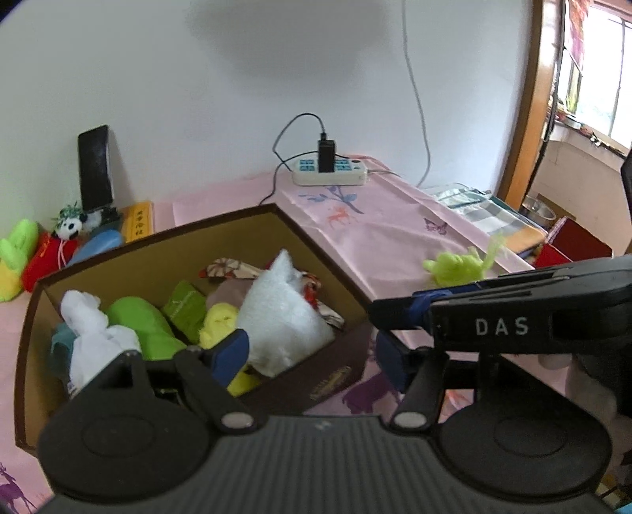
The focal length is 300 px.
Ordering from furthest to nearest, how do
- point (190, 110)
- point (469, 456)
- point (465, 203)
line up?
point (465, 203)
point (190, 110)
point (469, 456)

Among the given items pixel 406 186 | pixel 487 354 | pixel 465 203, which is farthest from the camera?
pixel 465 203

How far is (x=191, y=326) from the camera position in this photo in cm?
28.8

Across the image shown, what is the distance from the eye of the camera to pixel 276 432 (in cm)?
5.4

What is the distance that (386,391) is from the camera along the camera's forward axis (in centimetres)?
27.0

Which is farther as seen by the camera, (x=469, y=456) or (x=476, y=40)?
(x=476, y=40)

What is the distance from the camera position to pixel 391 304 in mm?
156

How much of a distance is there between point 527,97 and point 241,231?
4.758 feet

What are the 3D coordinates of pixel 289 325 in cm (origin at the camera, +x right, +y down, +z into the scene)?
(-2.7, 4.5, 20.9)

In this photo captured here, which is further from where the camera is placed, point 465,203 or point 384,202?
point 465,203

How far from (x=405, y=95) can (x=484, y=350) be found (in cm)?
84.0

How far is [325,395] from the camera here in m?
0.25

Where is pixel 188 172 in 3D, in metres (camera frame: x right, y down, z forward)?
(-0.298, -0.195, 0.563)

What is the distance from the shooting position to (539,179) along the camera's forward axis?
2042 mm

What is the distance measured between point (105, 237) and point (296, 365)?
16.58 inches

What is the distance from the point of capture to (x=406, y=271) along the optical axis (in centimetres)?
41.6

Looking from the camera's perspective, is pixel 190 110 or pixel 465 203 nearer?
pixel 190 110

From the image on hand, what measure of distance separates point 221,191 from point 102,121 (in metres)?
0.31

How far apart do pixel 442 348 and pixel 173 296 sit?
29.8cm

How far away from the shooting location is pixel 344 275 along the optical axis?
24.4cm

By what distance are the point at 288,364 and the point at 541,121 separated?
1.70 meters

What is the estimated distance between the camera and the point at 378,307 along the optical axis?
164 millimetres

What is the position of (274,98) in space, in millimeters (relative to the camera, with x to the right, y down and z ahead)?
(-114, -362, 568)
